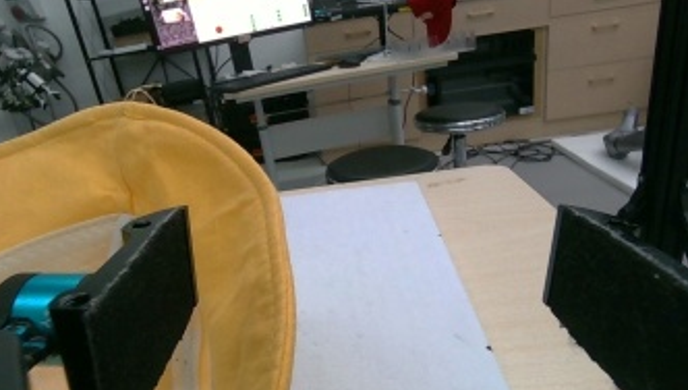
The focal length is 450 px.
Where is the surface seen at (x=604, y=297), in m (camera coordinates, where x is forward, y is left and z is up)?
(0.084, -0.048, -0.019)

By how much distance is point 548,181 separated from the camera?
213.8 centimetres

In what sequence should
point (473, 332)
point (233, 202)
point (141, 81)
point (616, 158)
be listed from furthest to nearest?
point (141, 81)
point (616, 158)
point (473, 332)
point (233, 202)

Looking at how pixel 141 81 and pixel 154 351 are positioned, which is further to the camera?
pixel 141 81

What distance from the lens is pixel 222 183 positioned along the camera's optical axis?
13.4 centimetres

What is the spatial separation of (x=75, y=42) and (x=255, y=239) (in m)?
3.823

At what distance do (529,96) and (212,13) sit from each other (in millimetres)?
1957

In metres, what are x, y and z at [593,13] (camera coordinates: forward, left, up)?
(2.577, -1.372, 0.997)

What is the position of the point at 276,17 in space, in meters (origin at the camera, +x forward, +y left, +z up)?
(1.765, 0.264, 0.688)

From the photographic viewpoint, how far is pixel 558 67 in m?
2.680

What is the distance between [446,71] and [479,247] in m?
2.570

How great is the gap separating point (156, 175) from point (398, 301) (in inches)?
6.42

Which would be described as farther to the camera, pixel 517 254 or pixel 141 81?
pixel 141 81

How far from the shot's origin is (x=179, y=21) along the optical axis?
1715 mm

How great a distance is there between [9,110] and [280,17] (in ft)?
6.551

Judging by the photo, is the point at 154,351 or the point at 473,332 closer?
the point at 154,351

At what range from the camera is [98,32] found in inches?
127.01

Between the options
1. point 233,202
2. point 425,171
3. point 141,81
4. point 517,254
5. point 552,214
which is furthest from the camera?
point 141,81

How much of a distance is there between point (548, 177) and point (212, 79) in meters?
2.303

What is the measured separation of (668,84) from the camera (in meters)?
0.993

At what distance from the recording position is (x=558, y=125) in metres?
2.789

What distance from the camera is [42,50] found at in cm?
300.2

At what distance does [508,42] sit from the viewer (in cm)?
271.9
